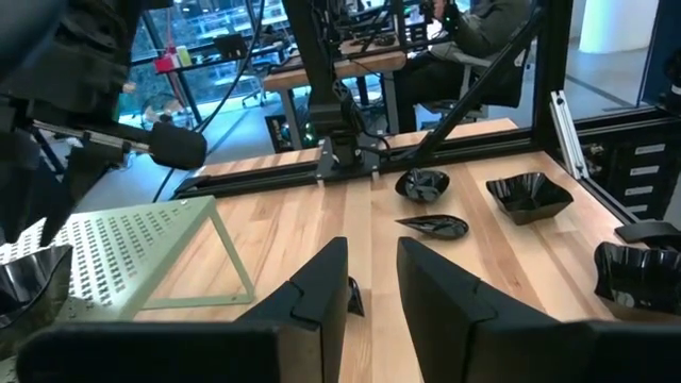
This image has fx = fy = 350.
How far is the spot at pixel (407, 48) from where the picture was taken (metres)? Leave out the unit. 1.950
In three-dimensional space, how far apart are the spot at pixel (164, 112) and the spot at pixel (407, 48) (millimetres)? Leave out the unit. 3757
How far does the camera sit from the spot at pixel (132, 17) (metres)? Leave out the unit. 0.250
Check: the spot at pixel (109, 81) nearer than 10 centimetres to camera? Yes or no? no
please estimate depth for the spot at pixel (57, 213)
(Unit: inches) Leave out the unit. 9.3
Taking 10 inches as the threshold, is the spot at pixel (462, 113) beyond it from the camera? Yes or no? yes
